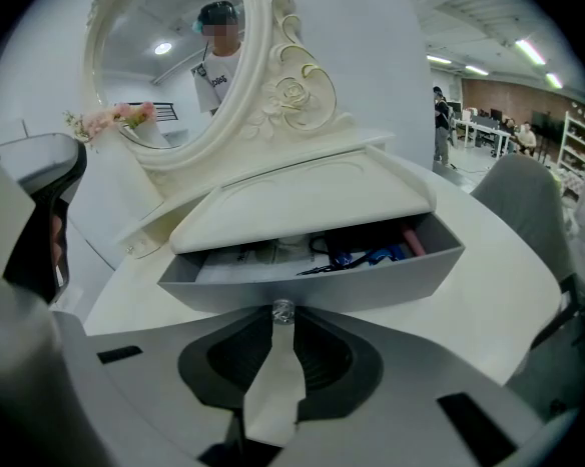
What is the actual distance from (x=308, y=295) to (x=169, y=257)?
0.335 m

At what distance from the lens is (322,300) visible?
0.355 ft

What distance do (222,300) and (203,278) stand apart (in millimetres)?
62

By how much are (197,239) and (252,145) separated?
0.846ft

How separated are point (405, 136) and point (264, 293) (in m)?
0.484

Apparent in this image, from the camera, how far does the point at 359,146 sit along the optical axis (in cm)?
18.9

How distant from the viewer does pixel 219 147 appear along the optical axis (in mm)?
288

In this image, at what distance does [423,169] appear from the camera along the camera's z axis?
9.97 inches

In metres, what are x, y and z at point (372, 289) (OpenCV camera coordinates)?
(0.060, 0.042, 0.102)

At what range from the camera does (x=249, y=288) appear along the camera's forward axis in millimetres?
106

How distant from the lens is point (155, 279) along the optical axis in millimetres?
233

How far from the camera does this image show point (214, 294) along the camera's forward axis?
115 millimetres

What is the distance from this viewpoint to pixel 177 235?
0.460ft

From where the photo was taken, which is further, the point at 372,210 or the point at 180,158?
the point at 180,158

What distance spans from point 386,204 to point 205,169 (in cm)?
37.4

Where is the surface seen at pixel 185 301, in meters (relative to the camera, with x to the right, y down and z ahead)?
(-0.111, 0.071, 0.130)

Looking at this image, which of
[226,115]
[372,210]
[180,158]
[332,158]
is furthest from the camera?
[180,158]

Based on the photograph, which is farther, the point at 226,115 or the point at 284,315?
the point at 226,115

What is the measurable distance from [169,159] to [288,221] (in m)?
0.372

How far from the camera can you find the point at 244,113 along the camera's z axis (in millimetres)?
250

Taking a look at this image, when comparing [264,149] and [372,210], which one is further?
[264,149]

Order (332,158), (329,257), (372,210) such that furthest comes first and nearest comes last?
(332,158)
(329,257)
(372,210)

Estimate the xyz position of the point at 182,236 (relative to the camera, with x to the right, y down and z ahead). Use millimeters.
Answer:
(-119, 3, 142)
